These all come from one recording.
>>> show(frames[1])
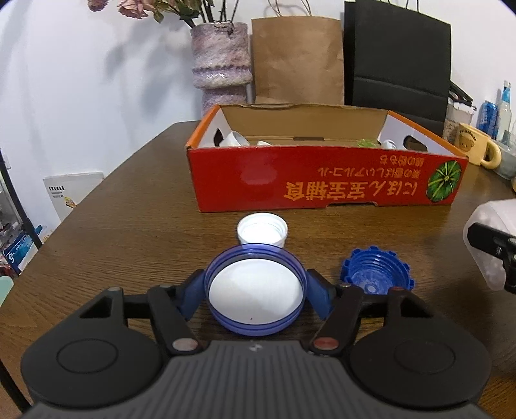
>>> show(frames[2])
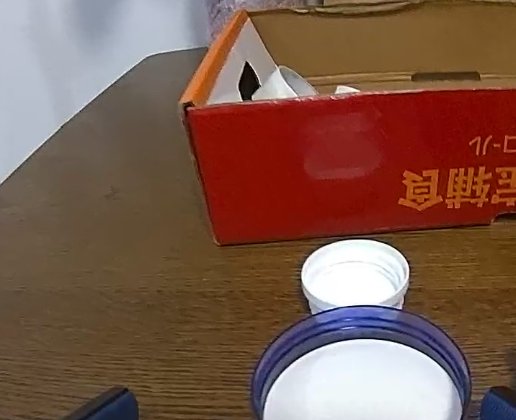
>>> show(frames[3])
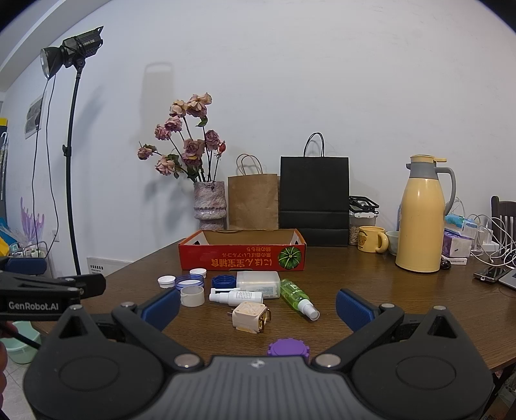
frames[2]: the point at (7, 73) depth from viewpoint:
29 inches.
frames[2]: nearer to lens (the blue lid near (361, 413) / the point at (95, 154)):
The blue lid near (361, 413).
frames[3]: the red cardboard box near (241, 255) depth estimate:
24 inches.
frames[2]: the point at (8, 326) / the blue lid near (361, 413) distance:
7 inches.
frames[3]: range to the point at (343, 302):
5 inches.
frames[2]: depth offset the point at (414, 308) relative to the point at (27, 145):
-23 inches.
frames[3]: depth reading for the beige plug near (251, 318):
13 inches.
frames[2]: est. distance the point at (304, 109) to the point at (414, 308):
4 inches.
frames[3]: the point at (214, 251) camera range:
24 inches.
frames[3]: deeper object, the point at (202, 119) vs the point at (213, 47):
The point at (213, 47).
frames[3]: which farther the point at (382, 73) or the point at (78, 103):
The point at (78, 103).
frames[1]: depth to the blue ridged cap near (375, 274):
6 inches.
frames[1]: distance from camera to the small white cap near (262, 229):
8 inches.
